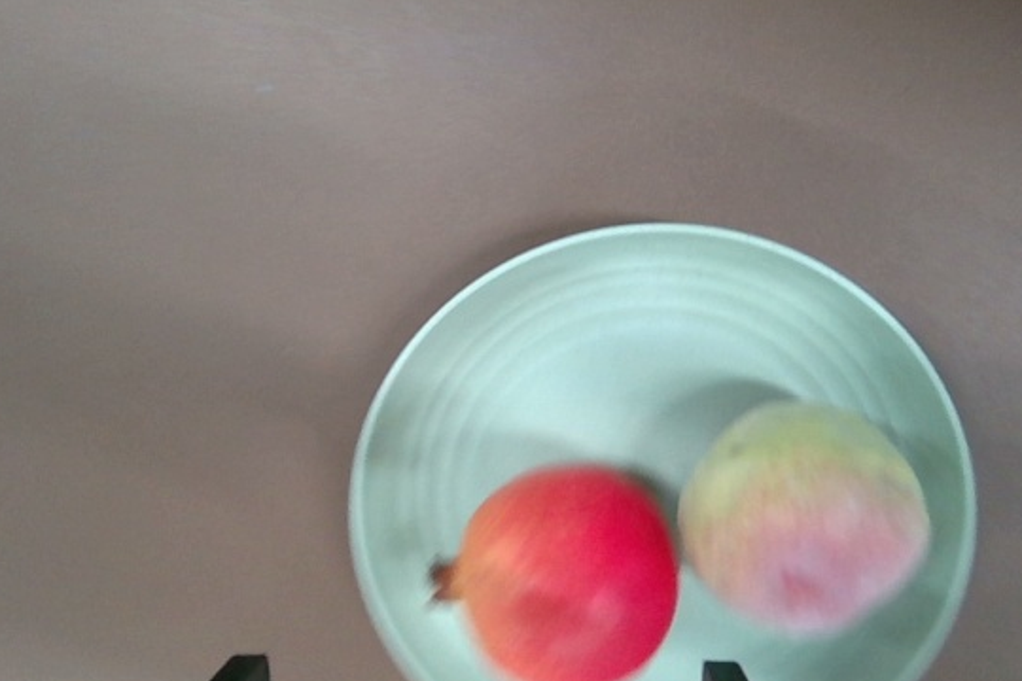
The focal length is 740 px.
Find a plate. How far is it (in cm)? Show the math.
Pixel: (614, 345)
Opposite edges: (369, 610), (953, 405)
Size in pixels = √((953 - 369)² + (610 - 405)²) = 619 px
True size ≈ 22.6 cm
Depth = focal length × true size / size in pixels = 740 × 22.6 / 619 = 27.0 cm
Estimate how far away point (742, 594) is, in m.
0.232
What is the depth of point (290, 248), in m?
0.280
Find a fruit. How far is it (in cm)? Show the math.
Pixel: (803, 509)
Opposite edges: (724, 431), (880, 604)
Size in pixels = √((880 - 724)² + (604 - 431)²) = 233 px
True size ≈ 7.2 cm
Depth = focal length × true size / size in pixels = 740 × 7.2 / 233 = 22.9 cm
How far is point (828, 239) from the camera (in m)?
0.259
